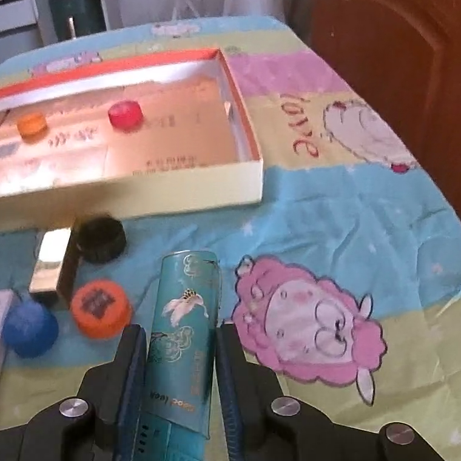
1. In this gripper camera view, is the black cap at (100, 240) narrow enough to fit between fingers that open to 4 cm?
yes
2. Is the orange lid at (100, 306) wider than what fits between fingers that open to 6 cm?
no
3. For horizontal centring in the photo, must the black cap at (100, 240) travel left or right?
right
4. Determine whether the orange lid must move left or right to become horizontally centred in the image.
right
